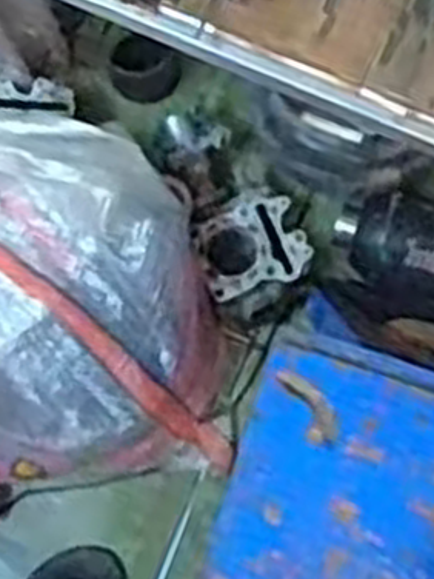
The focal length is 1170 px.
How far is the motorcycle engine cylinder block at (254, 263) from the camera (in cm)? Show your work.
Edge pixels: (211, 296), (305, 232)
Physical span ≈ 13.2 cm
Span in the image = √((305 - 211)² + (296 - 232)²) = 114 px
Distance = focal length × physical span / span in the image = 1170 × 13.2 / 114 = 135.5 cm
